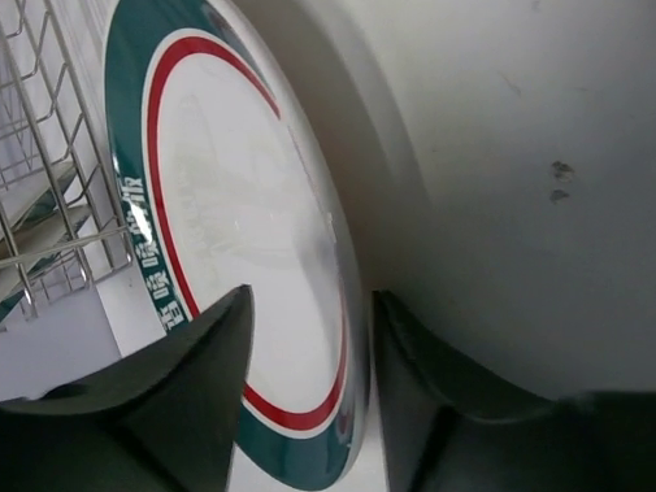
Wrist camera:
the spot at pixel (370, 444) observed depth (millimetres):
177
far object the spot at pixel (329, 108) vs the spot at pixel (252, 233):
spot at pixel (252, 233)
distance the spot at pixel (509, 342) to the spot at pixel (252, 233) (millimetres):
110
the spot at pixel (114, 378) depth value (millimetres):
82
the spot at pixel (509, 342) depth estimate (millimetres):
113
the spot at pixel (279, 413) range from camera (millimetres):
215
